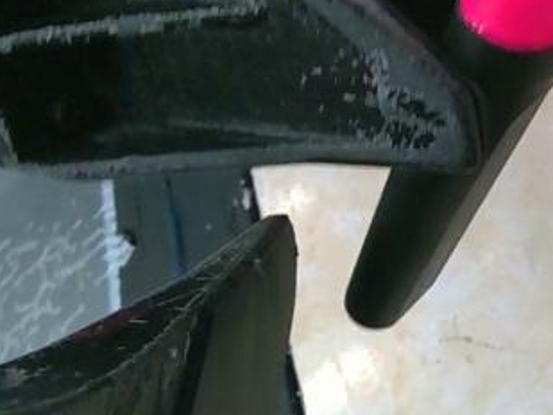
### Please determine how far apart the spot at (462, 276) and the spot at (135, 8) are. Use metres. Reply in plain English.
From the spot at (462, 276) to the spot at (135, 8) it is 0.234 metres.

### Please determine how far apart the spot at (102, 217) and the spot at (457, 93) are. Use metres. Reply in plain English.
From the spot at (102, 217) to the spot at (457, 93) it is 0.481 metres.

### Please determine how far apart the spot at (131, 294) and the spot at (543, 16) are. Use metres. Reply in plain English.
From the spot at (131, 294) to the spot at (543, 16) it is 0.438 metres.

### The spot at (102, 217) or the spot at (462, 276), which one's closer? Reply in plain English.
Weighing the spot at (462, 276) against the spot at (102, 217) for camera distance, the nearer is the spot at (462, 276).

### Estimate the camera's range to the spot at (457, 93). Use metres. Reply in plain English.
The range from the camera to the spot at (457, 93) is 0.099 metres.

